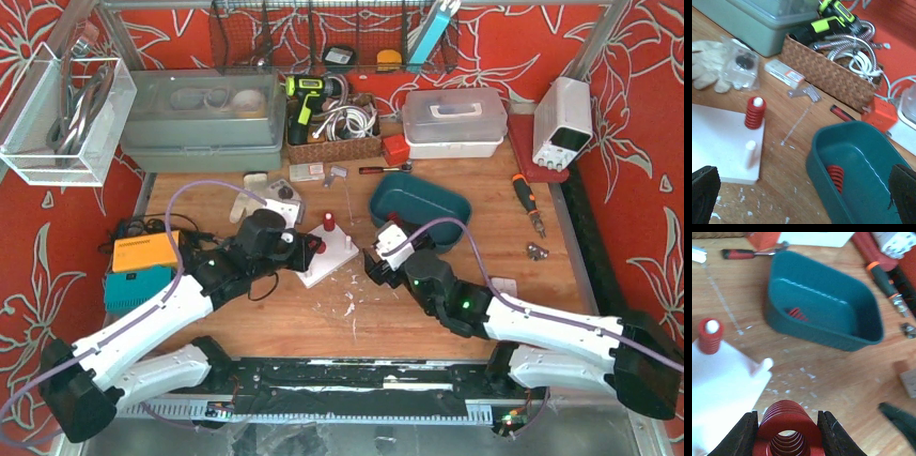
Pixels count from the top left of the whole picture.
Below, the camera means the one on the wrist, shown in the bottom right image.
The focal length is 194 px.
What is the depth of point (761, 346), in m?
0.329
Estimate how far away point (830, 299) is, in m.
0.452
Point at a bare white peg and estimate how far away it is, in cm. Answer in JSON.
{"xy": [767, 364], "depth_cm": 23.7}
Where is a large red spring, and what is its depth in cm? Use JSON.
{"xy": [788, 442], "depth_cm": 10.1}
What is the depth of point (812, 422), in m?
0.082
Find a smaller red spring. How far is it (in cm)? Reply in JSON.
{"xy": [710, 336], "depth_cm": 23.1}
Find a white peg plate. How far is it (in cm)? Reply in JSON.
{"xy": [699, 395], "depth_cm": 24.5}
